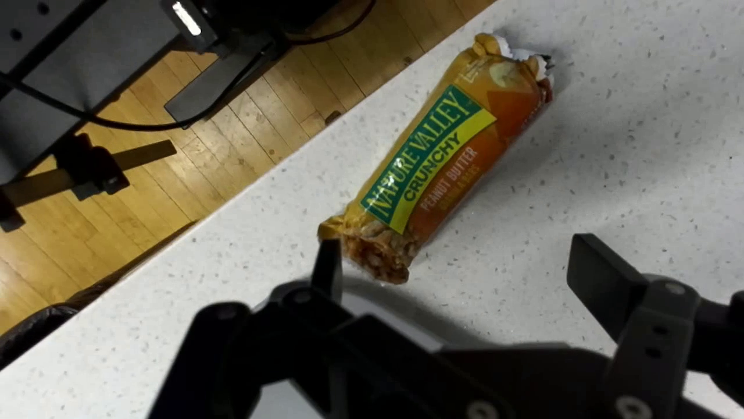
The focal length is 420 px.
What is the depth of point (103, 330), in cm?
25.0
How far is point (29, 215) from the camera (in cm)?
117.7
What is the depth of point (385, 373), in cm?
7.9
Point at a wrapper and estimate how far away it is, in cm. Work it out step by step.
Pixel: (492, 92)
Opposite edges: (356, 262), (525, 50)
Size in pixels = √((525 − 356)² + (262 − 50)²) = 271 px
Actual size ≈ 12.0 cm
Distance from the camera = focal length × actual size / size in pixels = 420 × 12.0 / 271 = 18.6 cm
